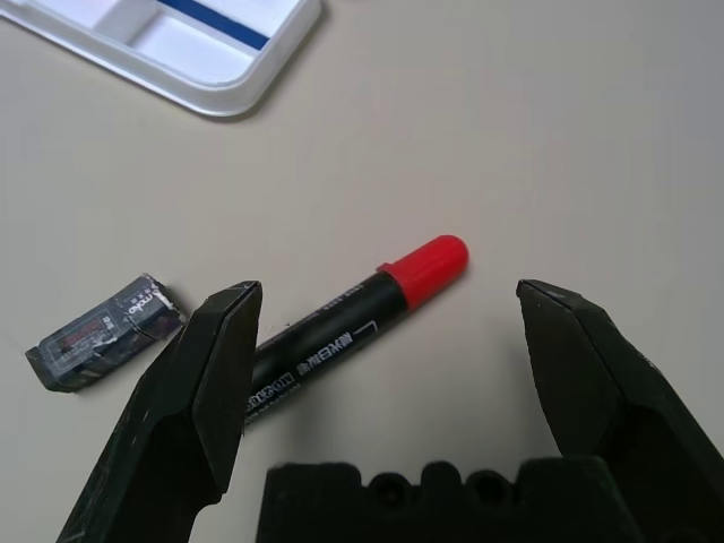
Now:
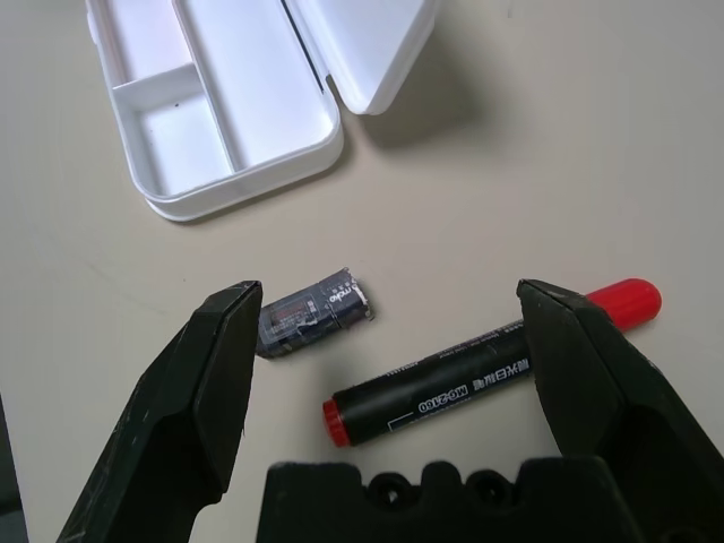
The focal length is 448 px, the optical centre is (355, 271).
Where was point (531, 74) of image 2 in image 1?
[325, 51]
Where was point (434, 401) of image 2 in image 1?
[259, 395]
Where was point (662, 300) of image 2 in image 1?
[469, 252]
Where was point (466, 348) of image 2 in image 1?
[287, 335]
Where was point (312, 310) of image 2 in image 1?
[110, 327]
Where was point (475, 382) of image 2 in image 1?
[299, 367]
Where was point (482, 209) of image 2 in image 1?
[292, 191]
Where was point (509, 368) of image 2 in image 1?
[332, 345]
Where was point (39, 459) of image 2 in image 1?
out of view
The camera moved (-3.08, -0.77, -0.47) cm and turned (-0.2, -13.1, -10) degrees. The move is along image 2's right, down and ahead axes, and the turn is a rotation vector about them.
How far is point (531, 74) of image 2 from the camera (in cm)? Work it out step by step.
In image 1: (325, 51)
Lens distortion: small
With the camera's turn undone = (325, 51) rotated by (0.2, 13.1, 10) degrees = (468, 52)
Disparity in x = 468 − 531 = -63 px
Pixels from centre = 468 − 355 = 113 px
Depth = (focal length × move right − pixels from centre × move ahead) ÷ disparity = (448 × (-3.08) − 113 × (-0.47)) ÷ (-63) = (-1379.84 − (-53.11)) ÷ (-63) = -1326.73 ÷ (-63) = 21.1 cm
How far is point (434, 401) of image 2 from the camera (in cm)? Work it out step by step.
In image 1: (259, 395)
Lens distortion: small
With the camera's turn undone = (259, 395) rotated by (0.2, 13.1, 10) degrees = (343, 381)
Disparity in x = 343 − 434 = -91 px
Pixels from centre = 343 − 355 = -12 px
Depth = (focal length × move right − pixels from centre × move ahead) ÷ disparity = (448 × (-3.08) − (-12) × (-0.47)) ÷ (-91) = (-1379.84 − 5.64) ÷ (-91) = -1385.48 ÷ (-91) = 15.2 cm
